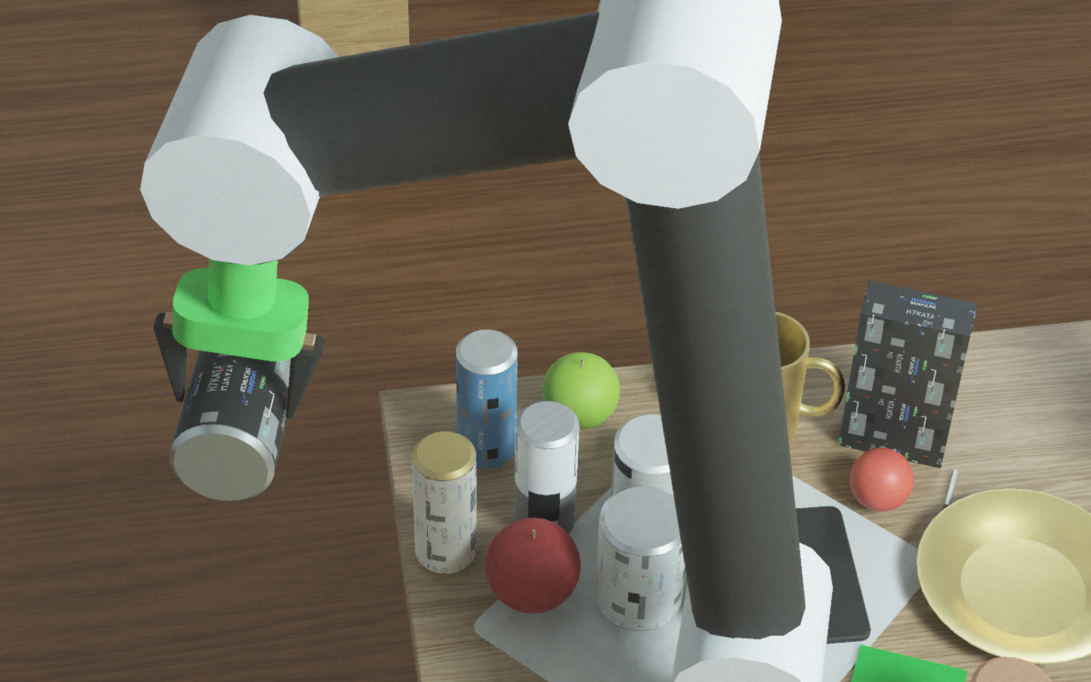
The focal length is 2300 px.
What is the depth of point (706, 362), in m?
1.46
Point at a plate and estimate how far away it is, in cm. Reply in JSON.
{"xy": [1012, 574], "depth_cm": 199.1}
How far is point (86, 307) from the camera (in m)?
3.05
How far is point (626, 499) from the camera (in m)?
1.90
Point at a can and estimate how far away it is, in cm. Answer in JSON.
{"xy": [231, 425], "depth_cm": 158.4}
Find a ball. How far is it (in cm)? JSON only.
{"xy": [881, 479], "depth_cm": 200.1}
